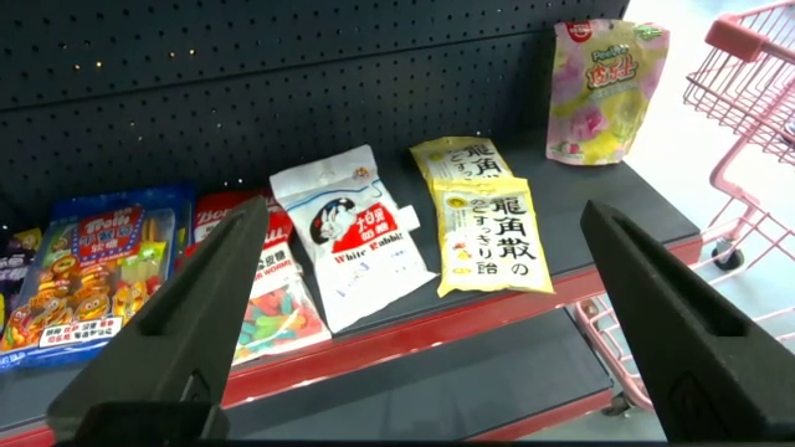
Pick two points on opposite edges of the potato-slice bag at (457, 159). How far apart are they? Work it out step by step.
Physical size: about 12.6 cm
Edge pixels: (418, 165), (500, 154)
Size in the image = sqrt((500 - 418)^2 + (165 - 154)^2) = 83 px
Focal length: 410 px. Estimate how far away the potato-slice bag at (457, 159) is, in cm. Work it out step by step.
Depth = focal length * physical size / size in the image = 410 * 12.6 / 83 = 62.2 cm
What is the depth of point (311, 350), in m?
0.43
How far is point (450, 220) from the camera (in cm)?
52.6
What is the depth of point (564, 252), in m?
0.52
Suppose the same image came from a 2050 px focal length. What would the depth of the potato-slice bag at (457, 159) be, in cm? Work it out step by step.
Depth = focal length * physical size / size in the image = 2050 * 12.6 / 83 = 311.2 cm
